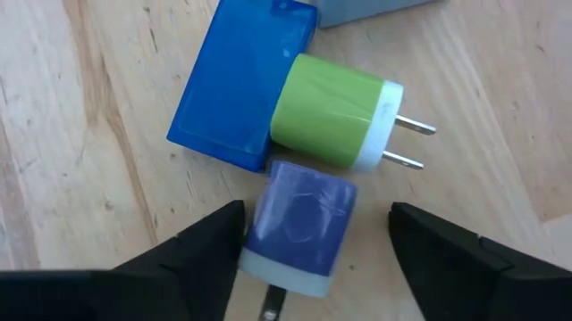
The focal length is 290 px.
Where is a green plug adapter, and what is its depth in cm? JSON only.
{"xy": [331, 112], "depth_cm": 8.7}
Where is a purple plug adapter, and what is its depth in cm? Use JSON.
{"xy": [299, 222], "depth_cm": 8.0}
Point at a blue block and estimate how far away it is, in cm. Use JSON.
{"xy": [238, 85], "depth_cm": 9.5}
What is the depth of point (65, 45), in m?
0.115
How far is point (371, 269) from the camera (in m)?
0.111
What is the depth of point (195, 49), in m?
0.115
